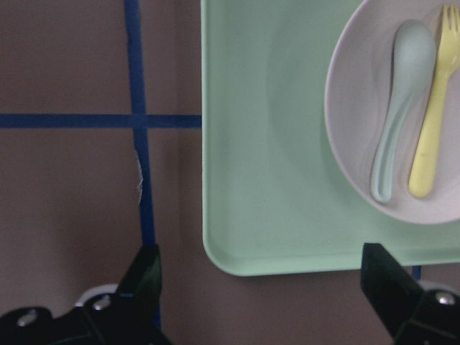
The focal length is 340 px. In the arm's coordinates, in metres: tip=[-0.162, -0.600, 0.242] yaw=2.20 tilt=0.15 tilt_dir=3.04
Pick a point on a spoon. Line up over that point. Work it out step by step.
Spoon: at (414, 48)
Where the gripper would land: (240, 209)
Error right in the image ≈ 0.125 m
Error up in the image ≈ 0.117 m
Image right, in the arm's axes = (cos(yaw), sin(yaw)) = (cos(2.20), sin(2.20)) = (-0.589, 0.808)
Image up, in the arm's axes = (-sin(yaw), cos(yaw)) = (-0.808, -0.589)
Move = error right × image right + error up × image up = 0.125 × (-0.589, 0.808) + 0.117 × (-0.808, -0.589) = (-0.168, 0.032) m
New position = tip + move = (-0.162, -0.600) + (-0.168, 0.032) = (-0.330, -0.568) m
Length of the move = √((-0.168)² + 0.032²) = 0.171 m
Already lined up (within 0.02 m)? 0.171 ≥ 0.02, so no
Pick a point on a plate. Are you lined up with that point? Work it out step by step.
Plate: at (358, 84)
Where the gripper would land: (240, 209)
Error right in the image ≈ 0.086 m
Error up in the image ≈ 0.092 m
Image right, in the arm's axes = (cos(yaw), sin(yaw)) = (cos(2.20), sin(2.20)) = (-0.589, 0.808)
Image up, in the arm's axes = (-sin(yaw), cos(yaw)) = (-0.808, -0.589)
Move = error right × image right + error up × image up = 0.086 × (-0.589, 0.808) + 0.092 × (-0.808, -0.589) = (-0.125, 0.015) m
New position = tip + move = (-0.162, -0.600) + (-0.125, 0.015) = (-0.287, -0.585) m
Length of the move = √((-0.125)² + 0.015²) = 0.126 m
Lined up (within 0.02 m)? 0.126 ≥ 0.02, so no
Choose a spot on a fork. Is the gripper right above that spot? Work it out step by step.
Fork: at (448, 60)
Where the gripper would land: (240, 209)
Error right in the image ≈ 0.154 m
Error up in the image ≈ 0.110 m
Image right, in the arm's axes = (cos(yaw), sin(yaw)) = (cos(2.20), sin(2.20)) = (-0.589, 0.808)
Image up, in the arm's axes = (-sin(yaw), cos(yaw)) = (-0.808, -0.589)
Move = error right × image right + error up × image up = 0.154 × (-0.589, 0.808) + 0.110 × (-0.808, -0.589) = (-0.180, 0.060) m
New position = tip + move = (-0.162, -0.600) + (-0.180, 0.060) = (-0.342, -0.540) m
Length of the move = √((-0.180)² + 0.060²) = 0.190 m
Lined up (within 0.02 m)? 0.190 ≥ 0.02, so no
